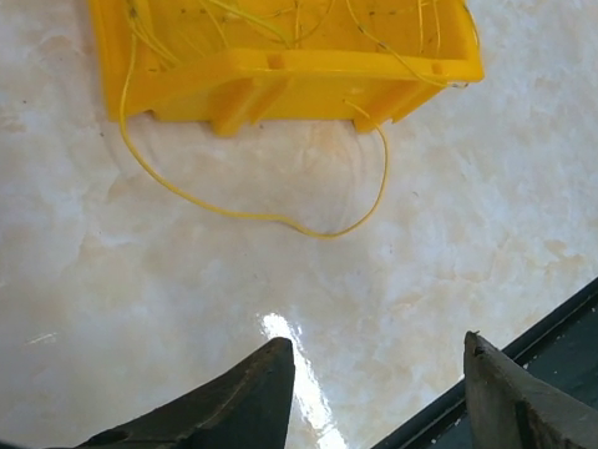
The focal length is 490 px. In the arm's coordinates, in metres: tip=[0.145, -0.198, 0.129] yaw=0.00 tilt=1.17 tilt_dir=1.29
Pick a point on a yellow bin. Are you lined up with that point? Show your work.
Yellow bin: at (227, 54)
Going straight down, the gripper lands at: (249, 363)
Error right in the image ≈ -0.042 m
Error up in the image ≈ 0.112 m
Image right, in the arm's axes = (cos(yaw), sin(yaw)) = (cos(0.00), sin(0.00)) = (1.000, 0.000)
Image up, in the arm's axes = (-sin(yaw), cos(yaw)) = (0.000, 1.000)
Move = error right × image right + error up × image up = -0.042 × (1.000, 0.000) + 0.112 × (0.000, 1.000) = (-0.042, 0.112) m
Goal = tip + move = (0.145, -0.198) + (-0.042, 0.112) = (0.103, -0.086) m
Length of the move = √((-0.042)² + 0.112²) = 0.120 m
Lined up (within 0.02 m)? 0.120 ≥ 0.02, so no
